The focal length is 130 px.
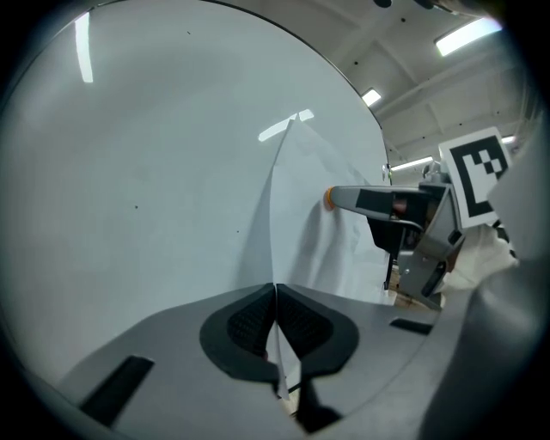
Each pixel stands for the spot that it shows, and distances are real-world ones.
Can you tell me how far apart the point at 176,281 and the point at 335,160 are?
24.8cm

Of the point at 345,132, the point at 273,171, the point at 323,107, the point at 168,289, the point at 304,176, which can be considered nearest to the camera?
the point at 168,289

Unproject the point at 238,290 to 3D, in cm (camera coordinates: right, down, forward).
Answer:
(-3.7, 7.4, 12.1)

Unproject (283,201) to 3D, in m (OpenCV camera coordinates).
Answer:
(0.009, -0.020, 0.140)

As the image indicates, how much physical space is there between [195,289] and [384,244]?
210 mm

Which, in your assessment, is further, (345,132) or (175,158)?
(345,132)

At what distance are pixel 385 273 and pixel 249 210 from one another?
25.09 inches

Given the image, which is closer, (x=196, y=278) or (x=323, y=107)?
(x=196, y=278)

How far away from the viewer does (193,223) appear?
0.294 feet

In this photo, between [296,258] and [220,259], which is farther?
[296,258]

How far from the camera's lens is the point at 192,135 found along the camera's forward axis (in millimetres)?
86

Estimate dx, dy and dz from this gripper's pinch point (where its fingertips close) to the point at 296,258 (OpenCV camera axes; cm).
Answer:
(1.6, -0.9, 3.3)

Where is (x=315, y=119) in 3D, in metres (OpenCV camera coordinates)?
(0.065, -0.160, 0.171)

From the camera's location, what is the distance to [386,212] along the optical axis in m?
0.105

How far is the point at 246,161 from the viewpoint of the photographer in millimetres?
113

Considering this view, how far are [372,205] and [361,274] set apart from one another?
0.677ft

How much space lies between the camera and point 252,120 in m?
0.115

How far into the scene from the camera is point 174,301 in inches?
3.05

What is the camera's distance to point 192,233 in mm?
89

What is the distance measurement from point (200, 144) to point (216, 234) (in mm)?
76

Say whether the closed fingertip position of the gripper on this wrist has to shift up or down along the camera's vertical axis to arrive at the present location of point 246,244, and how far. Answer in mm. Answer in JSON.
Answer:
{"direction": "up", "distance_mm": 31}

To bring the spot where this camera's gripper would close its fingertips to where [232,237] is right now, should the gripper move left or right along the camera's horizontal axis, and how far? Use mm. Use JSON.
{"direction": "left", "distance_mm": 44}

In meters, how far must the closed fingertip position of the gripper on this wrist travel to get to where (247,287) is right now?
0.044

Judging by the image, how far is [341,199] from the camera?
0.150 m

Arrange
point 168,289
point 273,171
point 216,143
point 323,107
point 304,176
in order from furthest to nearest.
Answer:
point 323,107
point 304,176
point 273,171
point 216,143
point 168,289

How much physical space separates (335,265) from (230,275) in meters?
0.150

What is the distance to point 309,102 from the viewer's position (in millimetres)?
166
